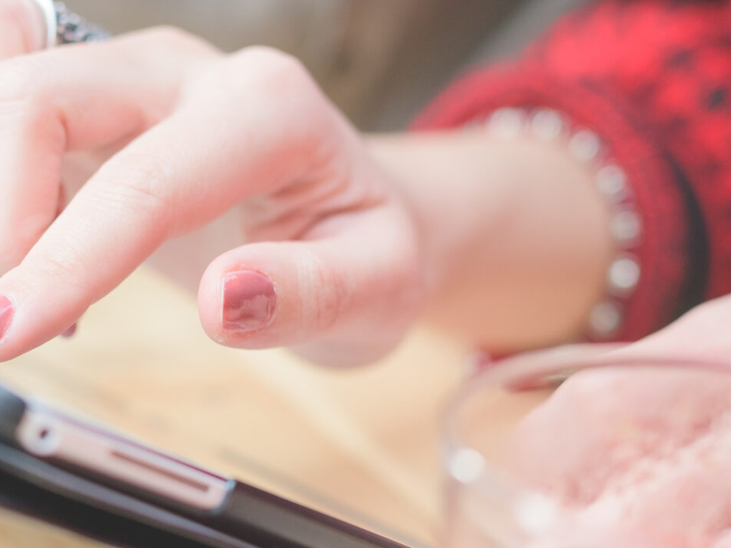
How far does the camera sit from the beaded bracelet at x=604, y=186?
54.8 centimetres.

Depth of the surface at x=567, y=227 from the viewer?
53.2 centimetres.

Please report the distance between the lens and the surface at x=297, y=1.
67.5 centimetres.

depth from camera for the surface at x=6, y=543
43.6 centimetres.

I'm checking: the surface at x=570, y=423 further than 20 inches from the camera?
No.

